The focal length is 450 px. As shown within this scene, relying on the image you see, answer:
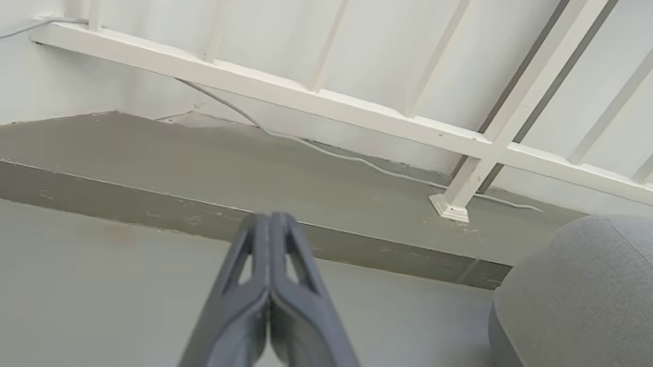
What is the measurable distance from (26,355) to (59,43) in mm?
472

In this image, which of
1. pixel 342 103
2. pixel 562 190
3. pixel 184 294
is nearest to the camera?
pixel 184 294

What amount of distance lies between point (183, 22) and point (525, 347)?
0.83 metres

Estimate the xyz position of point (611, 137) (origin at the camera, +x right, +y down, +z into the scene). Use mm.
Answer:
(617, -99, 1085)

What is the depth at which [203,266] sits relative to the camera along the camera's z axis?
713 millimetres

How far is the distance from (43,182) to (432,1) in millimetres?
859

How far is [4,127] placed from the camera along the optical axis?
26.75 inches

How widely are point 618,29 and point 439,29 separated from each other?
38.8 centimetres

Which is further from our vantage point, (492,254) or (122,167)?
(492,254)

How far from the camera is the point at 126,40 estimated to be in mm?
694

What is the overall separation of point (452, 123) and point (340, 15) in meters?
0.56

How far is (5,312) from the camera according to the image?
507 millimetres

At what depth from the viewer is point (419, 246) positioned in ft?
2.87

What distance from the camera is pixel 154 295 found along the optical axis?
629 mm

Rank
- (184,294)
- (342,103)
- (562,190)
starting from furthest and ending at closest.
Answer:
(562,190), (342,103), (184,294)

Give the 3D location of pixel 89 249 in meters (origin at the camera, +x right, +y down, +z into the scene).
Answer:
(-0.366, 0.101, 0.645)

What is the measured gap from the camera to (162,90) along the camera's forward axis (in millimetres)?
921

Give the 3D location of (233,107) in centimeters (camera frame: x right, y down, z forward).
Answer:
(-20.9, -17.3, 100.5)

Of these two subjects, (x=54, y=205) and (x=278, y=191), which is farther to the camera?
(x=278, y=191)

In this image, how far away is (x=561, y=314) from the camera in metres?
0.63

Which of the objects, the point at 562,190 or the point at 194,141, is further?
the point at 562,190

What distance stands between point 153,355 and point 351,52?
0.77m

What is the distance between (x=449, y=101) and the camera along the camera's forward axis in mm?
1178
